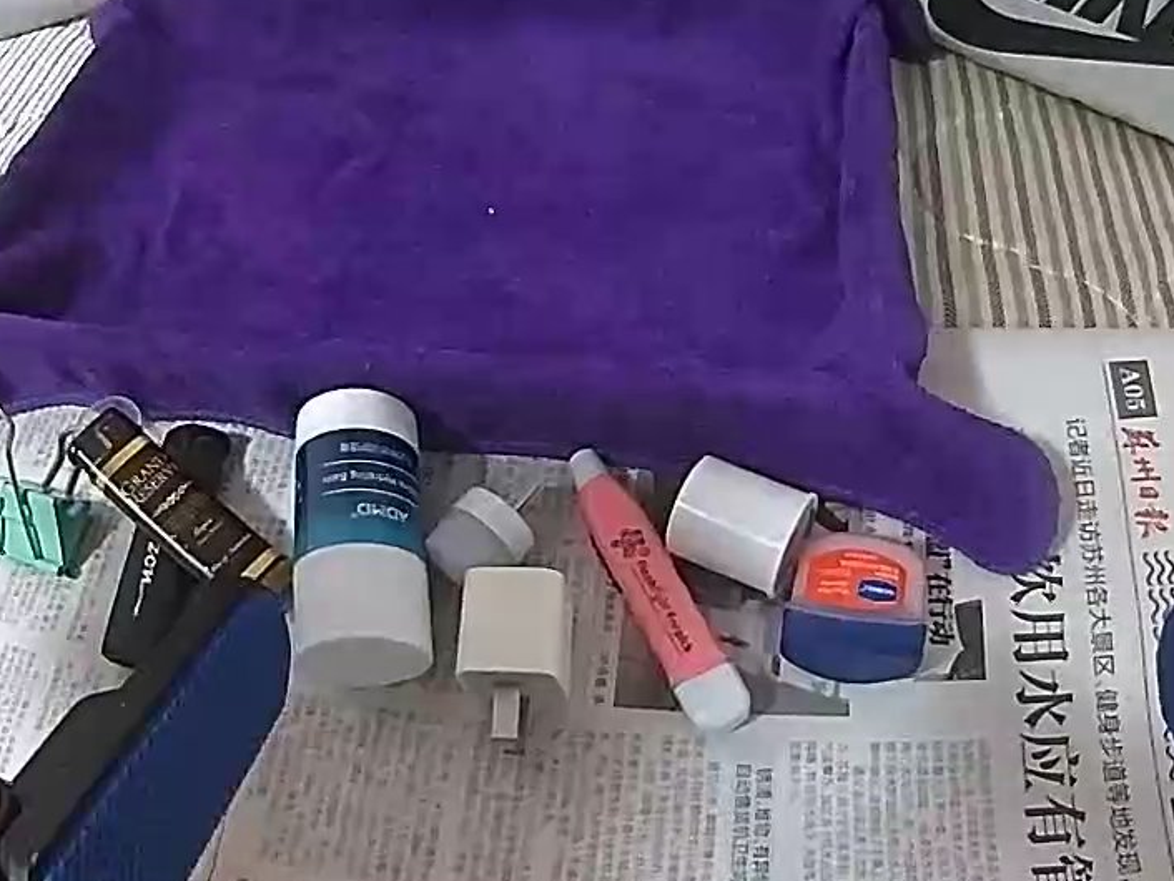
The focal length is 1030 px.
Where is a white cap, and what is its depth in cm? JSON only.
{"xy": [735, 517], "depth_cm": 24.9}
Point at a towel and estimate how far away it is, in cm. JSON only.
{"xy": [569, 203], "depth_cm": 34.8}
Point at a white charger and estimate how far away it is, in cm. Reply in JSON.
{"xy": [514, 645], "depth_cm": 22.8}
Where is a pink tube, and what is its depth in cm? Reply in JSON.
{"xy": [707, 684], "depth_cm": 23.5}
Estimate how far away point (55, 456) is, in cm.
28.7
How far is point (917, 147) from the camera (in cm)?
37.4
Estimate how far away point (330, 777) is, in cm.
22.6
